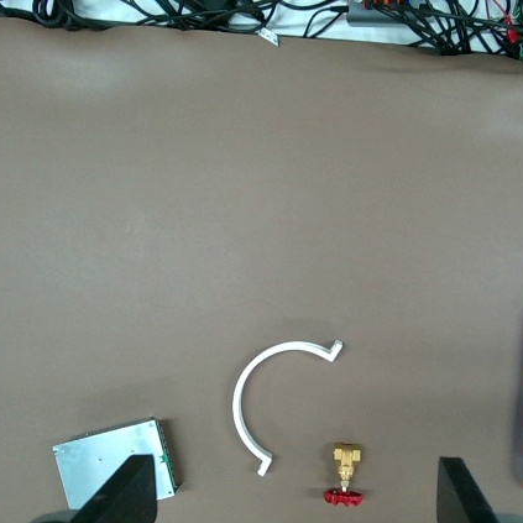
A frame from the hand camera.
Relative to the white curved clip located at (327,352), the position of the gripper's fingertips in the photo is lower.
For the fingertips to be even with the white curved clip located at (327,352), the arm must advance 0.45 m.
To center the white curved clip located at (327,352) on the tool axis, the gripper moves 0.01 m right and 0.04 m down.
